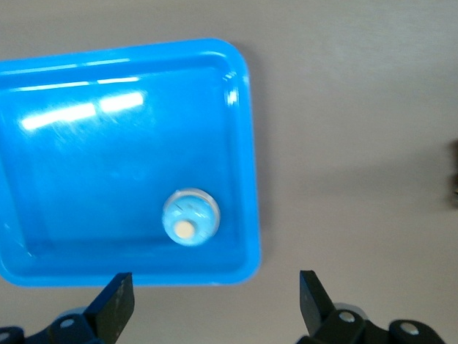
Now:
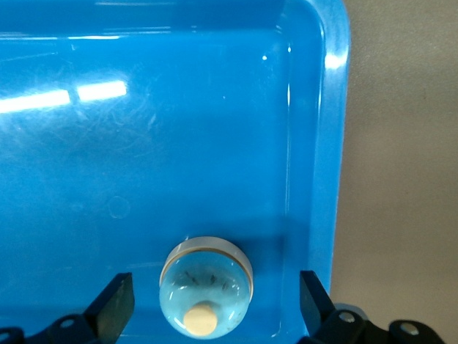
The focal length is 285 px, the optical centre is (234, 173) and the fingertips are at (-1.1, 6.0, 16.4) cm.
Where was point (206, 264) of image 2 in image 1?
[187, 200]
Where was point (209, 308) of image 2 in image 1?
[190, 223]
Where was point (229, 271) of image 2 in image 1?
[200, 204]
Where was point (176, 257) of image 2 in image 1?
[172, 199]
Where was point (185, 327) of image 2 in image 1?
[176, 233]
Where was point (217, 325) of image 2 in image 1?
[195, 233]
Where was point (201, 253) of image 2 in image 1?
[185, 196]
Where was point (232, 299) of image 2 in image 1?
[203, 219]
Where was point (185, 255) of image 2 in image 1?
[176, 198]
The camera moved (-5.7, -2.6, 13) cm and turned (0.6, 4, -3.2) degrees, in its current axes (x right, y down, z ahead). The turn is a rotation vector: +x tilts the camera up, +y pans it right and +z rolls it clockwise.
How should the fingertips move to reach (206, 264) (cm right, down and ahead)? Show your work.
Same point in image 1: (187, 200)
Lens distortion: small
Corrected for the turn = (187, 200) rotated by (-0.6, -4, 3.2) degrees = (165, 200)
Parallax in y = 200 − 264 = -64 px
Pixels from centre = 200 − 173 = 27 px
Depth = (focal length × move down − pixels from centre × move ahead) ÷ parallax = (285 × (-2.6) − 27 × 13) ÷ (-64) = (-741 − 351) ÷ (-64) = -1092 ÷ (-64) = 17.1 cm
Right of the camera = (x − centre x) × depth ÷ focal length = (206 − 234) × 17.1 ÷ 285 = -1.7 cm
Down from the camera = (y − centre y) × depth ÷ focal length = (264 − 173) × 17.1 ÷ 285 = 5.5 cm
Offset = (right, down, depth) − fingertips = (-1.7, 5.5, 17.1) − (-1.1, 6.0, 16.4) = (-0.6, -0.5, 0.7) cm
Between the fingers? maybe
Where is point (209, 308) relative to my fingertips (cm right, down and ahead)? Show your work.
Same point in image 1: (190, 223)
Lens distortion: small
Corrected for the turn = (190, 223) rotated by (-0.6, -4, 3.2) degrees = (166, 224)
Parallax in y = 224 − 308 = -84 px
Pixels from centre = 224 − 173 = 51 px
Depth = (focal length × move down − pixels from centre × move ahead) ÷ parallax = (285 × (-2.6) − 51 × 13) ÷ (-84) = (-741 − 663) ÷ (-84) = -1404 ÷ (-84) = 16.7 cm
Right of the camera = (x − centre x) × depth ÷ focal length = (209 − 234) × 16.7 ÷ 285 = -1.5 cm
Down from the camera = (y − centre y) × depth ÷ focal length = (308 − 173) × 16.7 ÷ 285 = 7.9 cm
Offset = (right, down, depth) − fingertips = (-1.5, 7.9, 16.7) − (-1.1, 6.0, 16.4) = (-0.4, 1.9, 0.3) cm
Between the fingers? no
